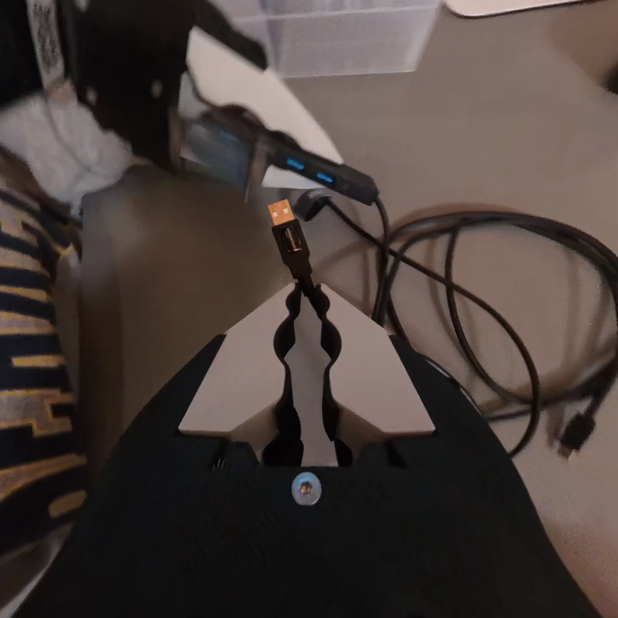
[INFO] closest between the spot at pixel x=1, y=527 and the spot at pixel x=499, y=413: spot at pixel x=1, y=527
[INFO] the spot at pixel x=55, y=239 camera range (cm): 21.7
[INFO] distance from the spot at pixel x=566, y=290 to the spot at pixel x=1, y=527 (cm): 38.9
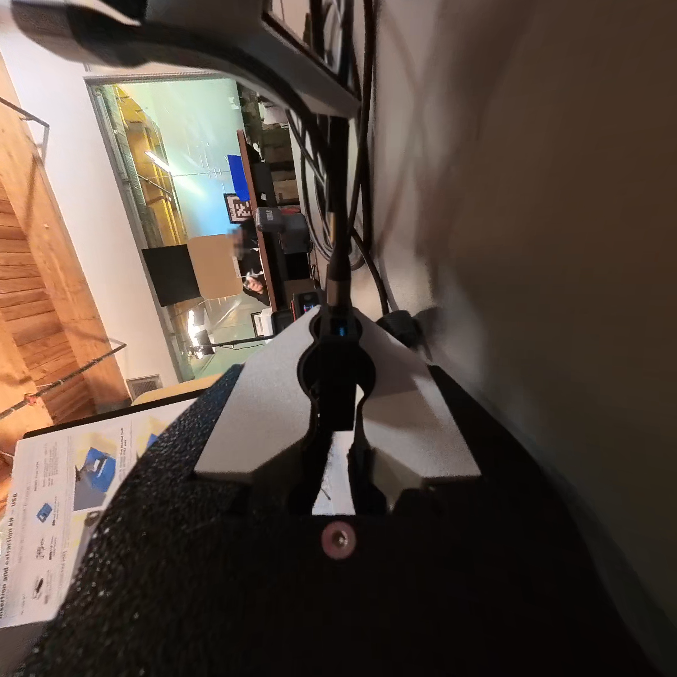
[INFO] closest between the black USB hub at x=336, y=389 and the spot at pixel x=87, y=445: black USB hub at x=336, y=389
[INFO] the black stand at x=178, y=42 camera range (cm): 7.3
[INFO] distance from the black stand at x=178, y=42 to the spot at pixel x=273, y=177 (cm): 407.9
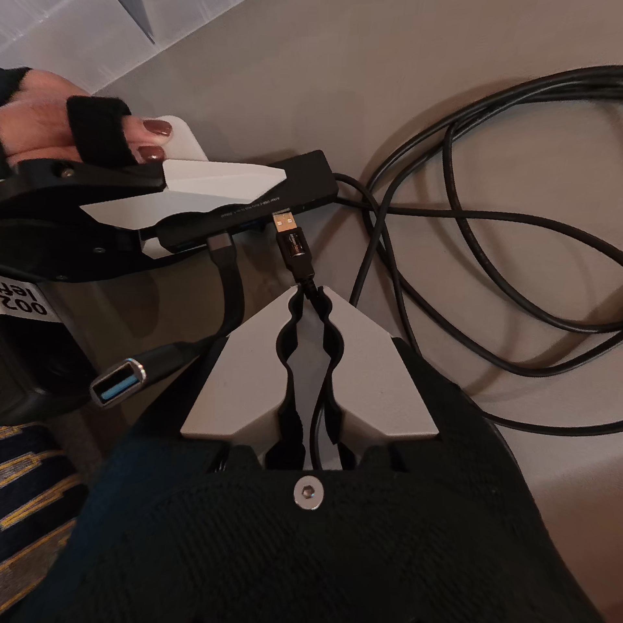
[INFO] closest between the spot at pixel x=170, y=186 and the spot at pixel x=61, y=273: spot at pixel x=170, y=186
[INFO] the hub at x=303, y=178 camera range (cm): 15.7
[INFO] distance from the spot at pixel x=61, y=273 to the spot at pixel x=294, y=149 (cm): 17.1
